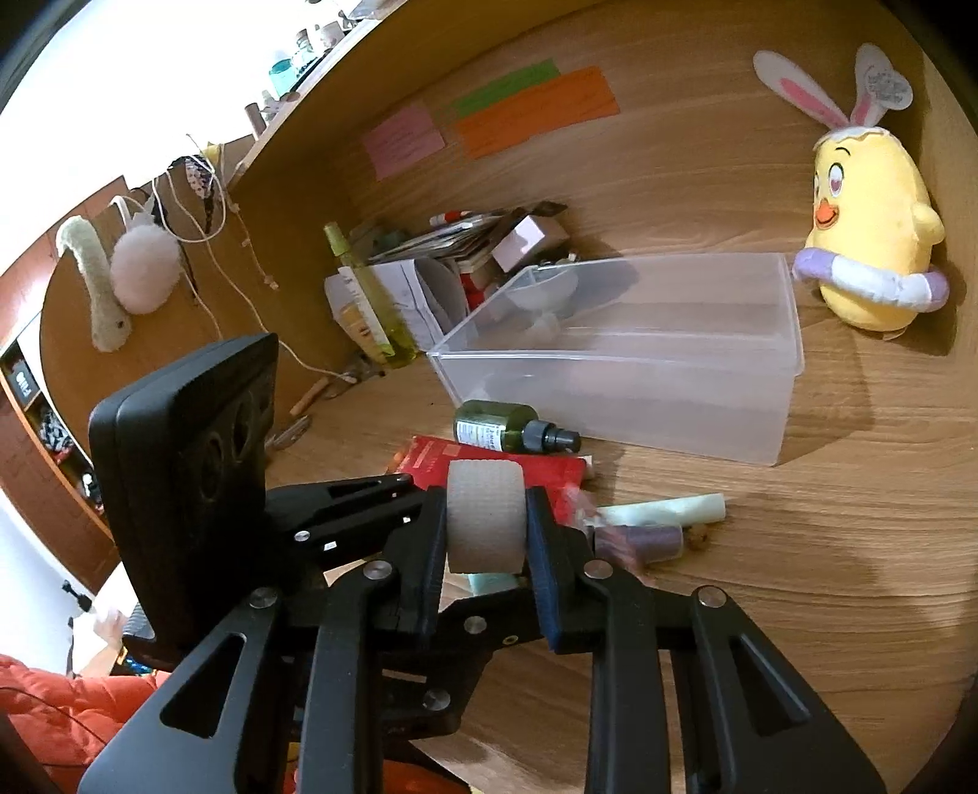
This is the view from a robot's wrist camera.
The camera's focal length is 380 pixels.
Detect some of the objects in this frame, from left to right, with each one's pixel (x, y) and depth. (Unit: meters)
- yellow glass bottle: [390, 334], 0.488 m
- green spray bottle: [498, 426], 0.255 m
- white small box: [533, 235], 0.395 m
- orange sticky note: [574, 97], 0.309 m
- light green tube: [684, 512], 0.170 m
- clear plastic box: [700, 354], 0.278 m

